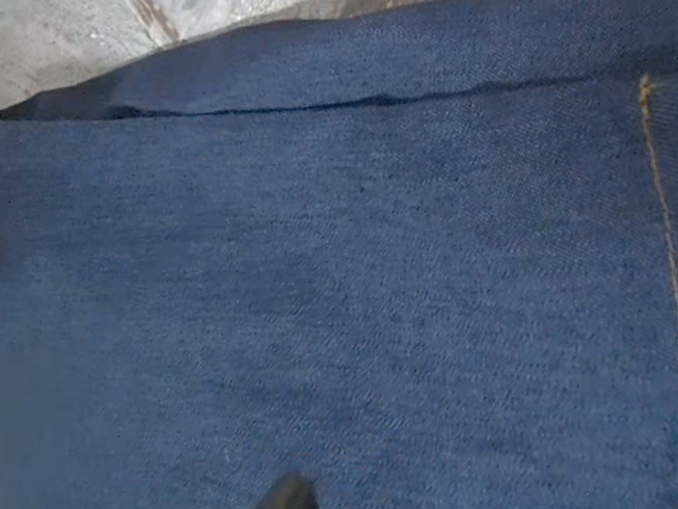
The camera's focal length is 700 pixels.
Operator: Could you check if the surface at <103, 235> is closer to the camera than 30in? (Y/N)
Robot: Y.
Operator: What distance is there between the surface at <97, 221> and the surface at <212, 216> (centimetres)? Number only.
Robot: 6.5
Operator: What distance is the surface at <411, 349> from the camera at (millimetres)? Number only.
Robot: 196
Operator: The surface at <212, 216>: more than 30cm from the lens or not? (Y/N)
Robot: N.
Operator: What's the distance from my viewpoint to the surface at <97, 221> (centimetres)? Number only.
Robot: 29.0
